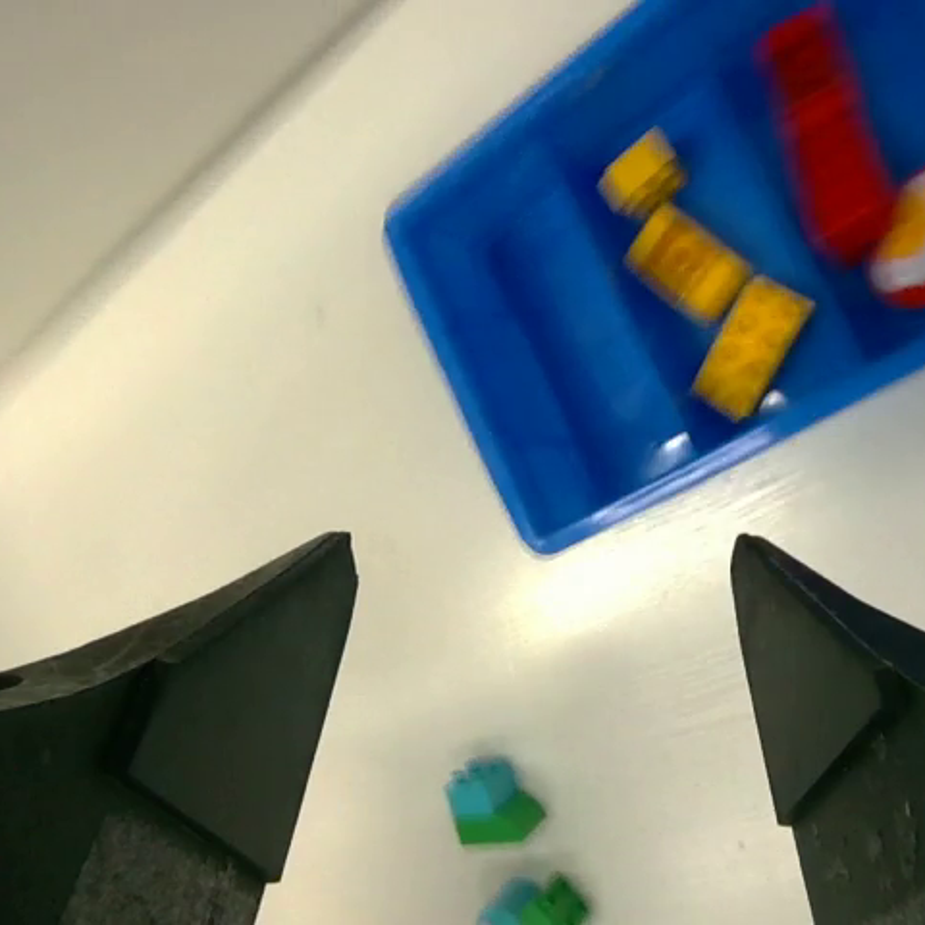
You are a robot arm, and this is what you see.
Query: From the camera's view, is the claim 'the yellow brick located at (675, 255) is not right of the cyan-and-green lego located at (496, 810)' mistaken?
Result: yes
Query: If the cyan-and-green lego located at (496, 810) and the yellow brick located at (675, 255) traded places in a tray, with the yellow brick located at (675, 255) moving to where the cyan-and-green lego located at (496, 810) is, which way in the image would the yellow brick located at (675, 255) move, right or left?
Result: left
